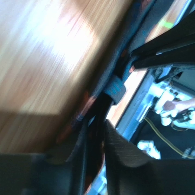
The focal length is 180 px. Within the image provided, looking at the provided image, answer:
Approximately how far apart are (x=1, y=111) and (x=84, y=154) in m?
0.05

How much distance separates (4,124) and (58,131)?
0.05 metres

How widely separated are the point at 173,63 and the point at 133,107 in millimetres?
285

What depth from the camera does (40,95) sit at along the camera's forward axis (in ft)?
0.27

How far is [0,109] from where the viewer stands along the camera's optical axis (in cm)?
6.4

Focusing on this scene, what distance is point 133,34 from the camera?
12.8 centimetres

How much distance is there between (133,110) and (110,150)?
0.33 metres

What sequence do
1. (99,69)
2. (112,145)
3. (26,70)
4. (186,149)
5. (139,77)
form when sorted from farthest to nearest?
(186,149) > (139,77) > (99,69) > (112,145) > (26,70)

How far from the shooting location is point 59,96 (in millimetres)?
97

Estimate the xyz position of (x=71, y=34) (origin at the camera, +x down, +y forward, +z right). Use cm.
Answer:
(-2.8, 7.9, -1.2)

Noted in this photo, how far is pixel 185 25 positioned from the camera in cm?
9.5

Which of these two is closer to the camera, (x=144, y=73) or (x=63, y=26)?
(x=63, y=26)

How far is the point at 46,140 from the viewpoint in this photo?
110 mm

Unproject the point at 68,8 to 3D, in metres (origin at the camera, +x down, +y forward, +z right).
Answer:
(-0.035, 0.069, -0.011)

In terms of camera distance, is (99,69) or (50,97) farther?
(99,69)

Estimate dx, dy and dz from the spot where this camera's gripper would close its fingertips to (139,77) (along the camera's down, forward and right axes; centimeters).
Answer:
(-5.3, 14.1, 7.1)

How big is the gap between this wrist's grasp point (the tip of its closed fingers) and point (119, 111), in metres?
0.14

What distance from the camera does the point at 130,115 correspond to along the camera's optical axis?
398mm

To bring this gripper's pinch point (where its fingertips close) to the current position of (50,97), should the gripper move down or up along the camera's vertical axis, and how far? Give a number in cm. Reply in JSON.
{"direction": "up", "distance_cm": 2.1}

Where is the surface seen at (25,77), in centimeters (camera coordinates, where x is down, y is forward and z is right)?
(-0.8, 6.7, -2.8)

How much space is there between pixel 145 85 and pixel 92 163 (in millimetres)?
282

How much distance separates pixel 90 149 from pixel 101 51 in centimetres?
6.8

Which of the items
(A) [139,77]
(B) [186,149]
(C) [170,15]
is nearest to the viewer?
(C) [170,15]

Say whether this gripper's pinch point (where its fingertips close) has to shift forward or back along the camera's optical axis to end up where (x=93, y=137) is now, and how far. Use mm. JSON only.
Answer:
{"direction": "back", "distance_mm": 22}

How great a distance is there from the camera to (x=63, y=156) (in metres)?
0.07

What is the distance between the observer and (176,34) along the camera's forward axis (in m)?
0.10

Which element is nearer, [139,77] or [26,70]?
[26,70]
